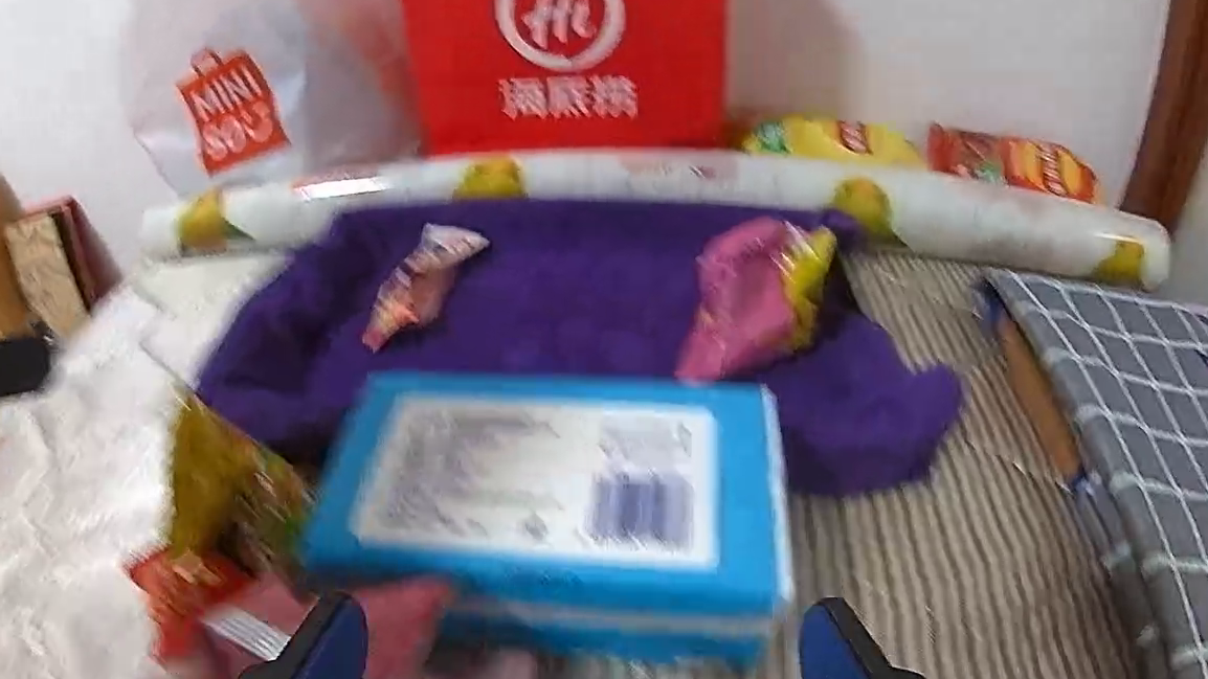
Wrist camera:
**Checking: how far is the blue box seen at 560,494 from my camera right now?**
20.4 cm

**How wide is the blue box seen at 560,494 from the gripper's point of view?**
9.7 cm

